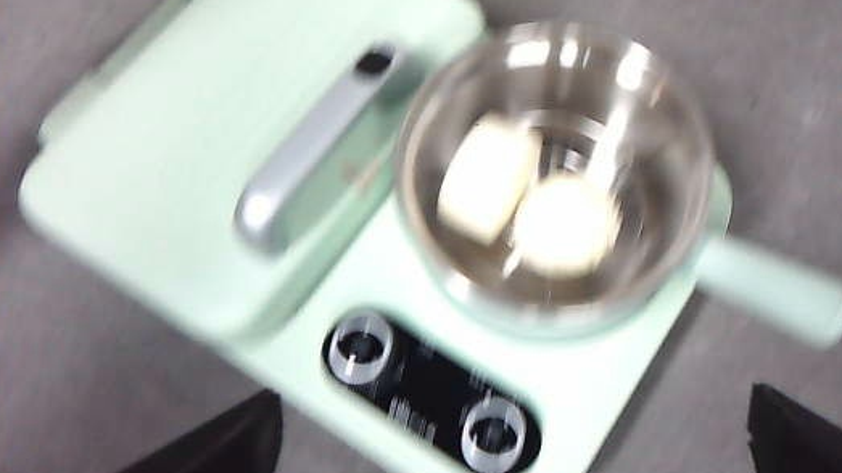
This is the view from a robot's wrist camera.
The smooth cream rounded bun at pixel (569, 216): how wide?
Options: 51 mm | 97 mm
51 mm
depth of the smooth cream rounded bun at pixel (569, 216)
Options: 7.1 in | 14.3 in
14.3 in
